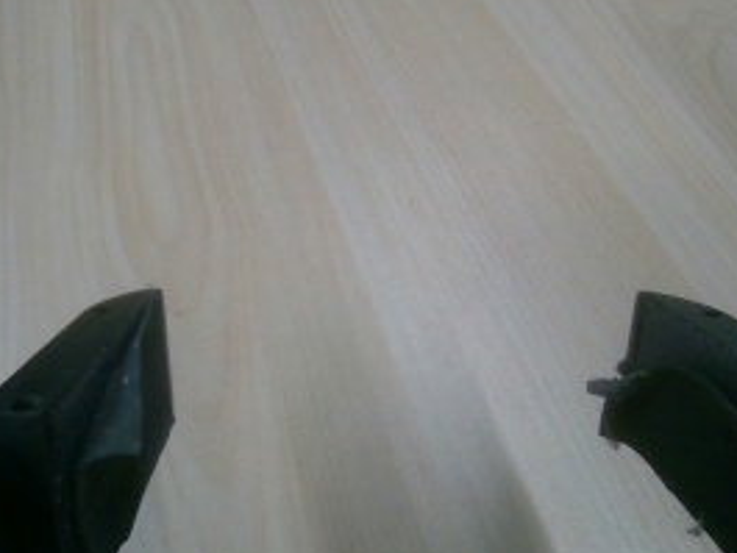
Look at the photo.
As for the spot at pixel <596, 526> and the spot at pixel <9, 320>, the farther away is the spot at pixel <9, 320>.
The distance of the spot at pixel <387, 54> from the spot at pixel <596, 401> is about 134 mm.
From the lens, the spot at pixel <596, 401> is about 146 mm away.
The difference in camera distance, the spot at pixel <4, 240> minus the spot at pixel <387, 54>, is -41 mm.
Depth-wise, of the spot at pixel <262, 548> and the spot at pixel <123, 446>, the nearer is the spot at pixel <123, 446>.
